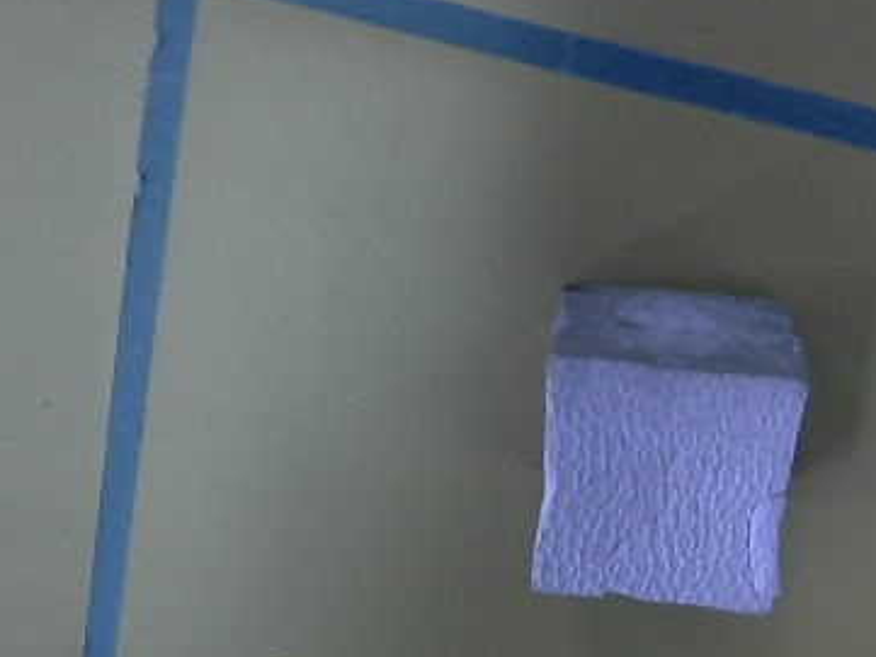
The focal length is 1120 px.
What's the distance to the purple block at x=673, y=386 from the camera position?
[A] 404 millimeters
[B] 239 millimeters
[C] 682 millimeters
B
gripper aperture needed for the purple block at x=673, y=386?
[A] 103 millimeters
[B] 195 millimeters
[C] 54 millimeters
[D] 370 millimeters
C
